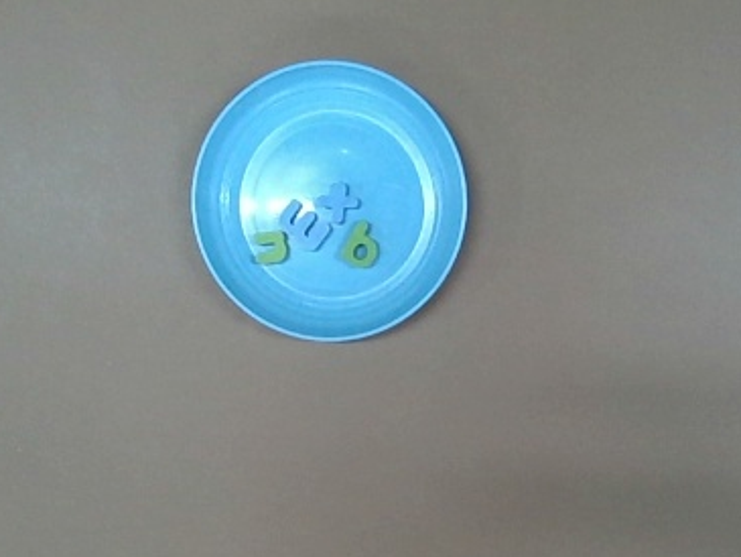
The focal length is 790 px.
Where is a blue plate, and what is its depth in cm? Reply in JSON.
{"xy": [329, 190], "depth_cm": 58.5}
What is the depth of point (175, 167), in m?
0.59
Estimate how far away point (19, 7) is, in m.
0.57
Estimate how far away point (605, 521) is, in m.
0.63
